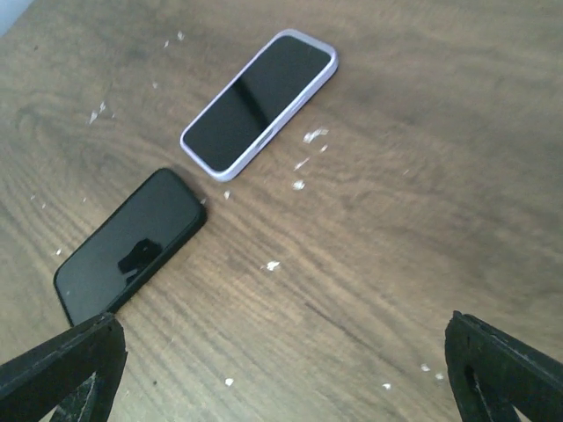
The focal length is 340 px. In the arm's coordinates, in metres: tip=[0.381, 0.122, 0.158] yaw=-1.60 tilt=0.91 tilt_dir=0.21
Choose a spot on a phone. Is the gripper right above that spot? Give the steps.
Phone: at (292, 66)
Where the gripper would land: (351, 354)
Error right in the picture ~ -0.030 m
Error up in the picture ~ 0.238 m
Picture right, in the arm's axes = (cos(yaw), sin(yaw)) = (cos(-1.60), sin(-1.60)) = (-0.029, -1.000)
Picture up, in the arm's axes = (-sin(yaw), cos(yaw)) = (1.000, -0.029)
Move = error right * picture right + error up * picture up = -0.030 * (-0.029, -1.000) + 0.238 * (1.000, -0.029) = (0.239, 0.023) m
New position = tip + move = (0.381, 0.122) + (0.239, 0.023) = (0.620, 0.145) m
Length of the move = sqrt(0.239**2 + 0.023**2) = 0.240 m
Lined up (within 0.02 m)? 0.240 >= 0.02, so no
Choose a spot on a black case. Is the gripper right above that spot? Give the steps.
Black case: at (200, 219)
Where the gripper would land: (351, 354)
Error right in the picture ~ -0.114 m
Error up in the picture ~ 0.105 m
Picture right, in the arm's axes = (cos(yaw), sin(yaw)) = (cos(-1.60), sin(-1.60)) = (-0.029, -1.000)
Picture up, in the arm's axes = (-sin(yaw), cos(yaw)) = (1.000, -0.029)
Move = error right * picture right + error up * picture up = -0.114 * (-0.029, -1.000) + 0.105 * (1.000, -0.029) = (0.108, 0.111) m
New position = tip + move = (0.381, 0.122) + (0.108, 0.111) = (0.489, 0.233) m
Length of the move = sqrt(0.108**2 + 0.111**2) = 0.155 m
Lined up (within 0.02 m)? 0.155 >= 0.02, so no
